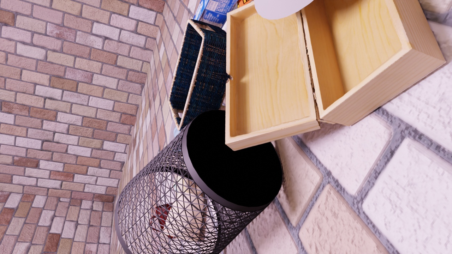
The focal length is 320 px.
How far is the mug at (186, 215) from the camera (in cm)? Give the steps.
Edge pixels: (194, 190), (179, 238)
Physical span ~ 12.3 cm
Span in the image = sqrt((194 - 179)**2 + (238 - 190)**2) = 50 px
Depth = focal length * physical span / span in the image = 320 * 12.3 / 50 = 78.7 cm
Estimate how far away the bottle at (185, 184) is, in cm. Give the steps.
Edge pixels: (173, 183), (202, 192)
Physical span ~ 8.0 cm
Span in the image = sqrt((202 - 173)**2 + (192 - 183)**2) = 30 px
Depth = focal length * physical span / span in the image = 320 * 8.0 / 30 = 85.3 cm
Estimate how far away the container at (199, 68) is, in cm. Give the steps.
Edge pixels: (208, 23), (180, 129)
Physical span ~ 21.4 cm
Span in the image = sqrt((208 - 180)**2 + (129 - 23)**2) = 110 px
Depth = focal length * physical span / span in the image = 320 * 21.4 / 110 = 62.3 cm
